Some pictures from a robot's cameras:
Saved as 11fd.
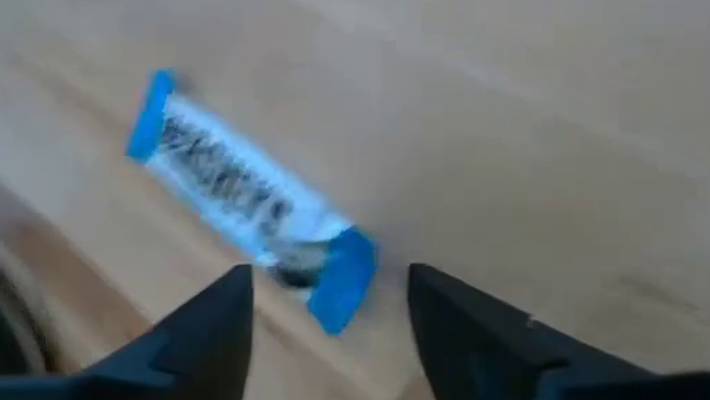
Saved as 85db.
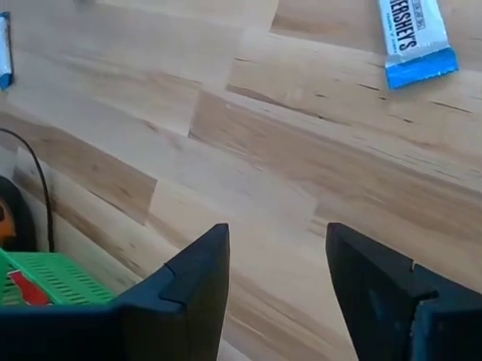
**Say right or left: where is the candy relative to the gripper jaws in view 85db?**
Right

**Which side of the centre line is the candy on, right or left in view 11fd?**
Left

